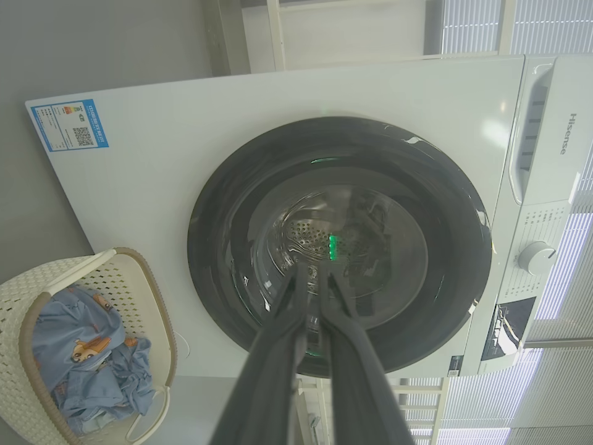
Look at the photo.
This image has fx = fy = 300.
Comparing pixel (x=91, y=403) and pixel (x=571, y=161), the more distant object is pixel (x=91, y=403).
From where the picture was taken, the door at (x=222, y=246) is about 47.7cm away.
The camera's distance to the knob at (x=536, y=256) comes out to 43.0cm.
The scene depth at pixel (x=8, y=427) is 41.4cm.
